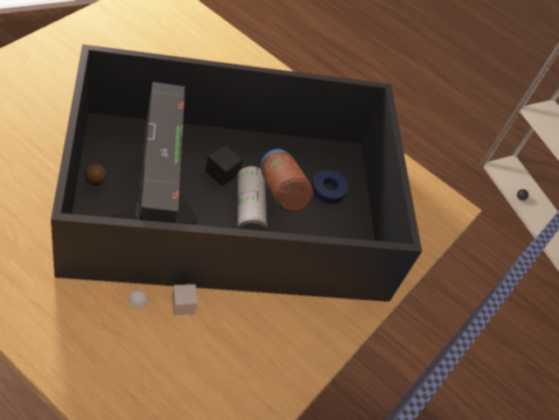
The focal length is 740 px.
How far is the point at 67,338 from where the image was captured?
1200 mm

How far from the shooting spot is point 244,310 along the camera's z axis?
4.258 ft

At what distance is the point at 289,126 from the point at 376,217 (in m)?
0.271

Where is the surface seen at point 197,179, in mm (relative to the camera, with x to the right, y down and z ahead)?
(-159, -59, 1446)

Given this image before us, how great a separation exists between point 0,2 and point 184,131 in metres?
0.910

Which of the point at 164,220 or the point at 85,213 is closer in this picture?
the point at 164,220

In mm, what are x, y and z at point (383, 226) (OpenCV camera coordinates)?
(198, 31, 1403)

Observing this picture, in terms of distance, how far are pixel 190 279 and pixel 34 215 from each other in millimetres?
308

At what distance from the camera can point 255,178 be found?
4.624 feet

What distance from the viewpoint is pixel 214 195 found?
4.696 feet

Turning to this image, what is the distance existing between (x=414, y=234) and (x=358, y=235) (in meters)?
0.203

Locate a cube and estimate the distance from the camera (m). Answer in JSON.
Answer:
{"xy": [224, 165], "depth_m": 1.417}

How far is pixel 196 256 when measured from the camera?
122.5 cm

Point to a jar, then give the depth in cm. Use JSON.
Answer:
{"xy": [286, 180], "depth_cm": 129.4}

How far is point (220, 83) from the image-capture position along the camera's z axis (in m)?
1.441

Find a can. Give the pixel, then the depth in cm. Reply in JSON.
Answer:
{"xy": [251, 199], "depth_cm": 137.6}

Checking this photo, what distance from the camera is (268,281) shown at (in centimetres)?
129.6

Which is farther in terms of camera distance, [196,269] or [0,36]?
[0,36]

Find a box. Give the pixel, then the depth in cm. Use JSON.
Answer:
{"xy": [162, 155], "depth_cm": 122.5}

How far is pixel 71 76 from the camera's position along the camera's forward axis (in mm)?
1544
